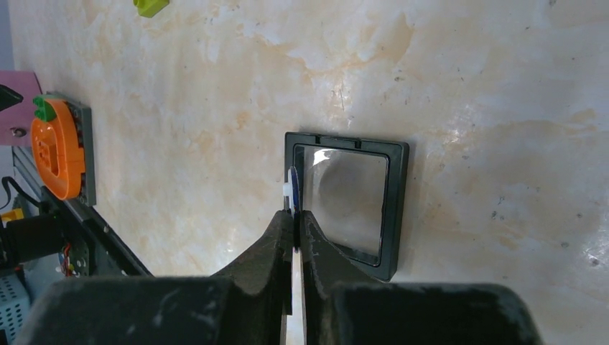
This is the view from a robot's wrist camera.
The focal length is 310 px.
Is point (166, 215) more in the foreground than point (47, 269)?
Options: Yes | No
Yes

I want to know how far point (323, 275) is from the camera.
Options: 3.0 inches | 4.2 inches
3.0 inches

Report the depth value at point (557, 53).
Options: 9.3 inches | 4.3 inches
4.3 inches

At what distance from the camera does point (226, 186) appear?
Options: 9.2 inches | 18.8 inches | 6.5 inches | 13.2 inches
9.2 inches

distance point (557, 53) and point (47, 269)
Options: 31.7 inches | 13.0 inches | 20.3 inches | 8.3 inches
31.7 inches

